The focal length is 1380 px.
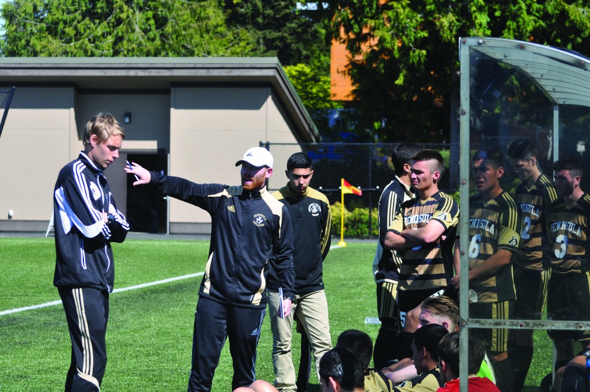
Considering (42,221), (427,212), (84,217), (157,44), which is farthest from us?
(157,44)

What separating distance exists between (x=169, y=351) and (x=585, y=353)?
8513 millimetres

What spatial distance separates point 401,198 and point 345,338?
129cm

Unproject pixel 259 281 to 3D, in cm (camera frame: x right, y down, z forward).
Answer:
(-24, 58, 929)

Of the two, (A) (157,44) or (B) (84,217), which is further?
(A) (157,44)

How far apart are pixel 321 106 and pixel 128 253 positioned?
42.4 meters

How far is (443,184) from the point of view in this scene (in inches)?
1928

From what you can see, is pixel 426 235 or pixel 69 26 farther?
pixel 69 26

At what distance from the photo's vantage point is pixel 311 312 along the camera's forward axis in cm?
1179

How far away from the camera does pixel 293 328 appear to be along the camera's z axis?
59.8ft

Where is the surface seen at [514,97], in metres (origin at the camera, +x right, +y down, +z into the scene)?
(1.04, -0.46, 6.52)

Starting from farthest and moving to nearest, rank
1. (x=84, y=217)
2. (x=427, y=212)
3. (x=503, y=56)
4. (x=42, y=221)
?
1. (x=42, y=221)
2. (x=427, y=212)
3. (x=84, y=217)
4. (x=503, y=56)

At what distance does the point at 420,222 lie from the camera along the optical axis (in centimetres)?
980

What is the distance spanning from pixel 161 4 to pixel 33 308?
57451mm

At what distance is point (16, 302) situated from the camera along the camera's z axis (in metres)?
20.5

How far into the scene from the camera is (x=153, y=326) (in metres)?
17.4

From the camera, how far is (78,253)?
8.10m

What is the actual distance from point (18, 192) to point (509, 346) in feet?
141

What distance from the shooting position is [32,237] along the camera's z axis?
4322 centimetres

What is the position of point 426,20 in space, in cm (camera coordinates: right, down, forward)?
(496, -661, 5197)

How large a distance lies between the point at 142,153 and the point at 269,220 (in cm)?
4071

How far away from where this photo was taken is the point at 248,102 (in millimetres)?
47500
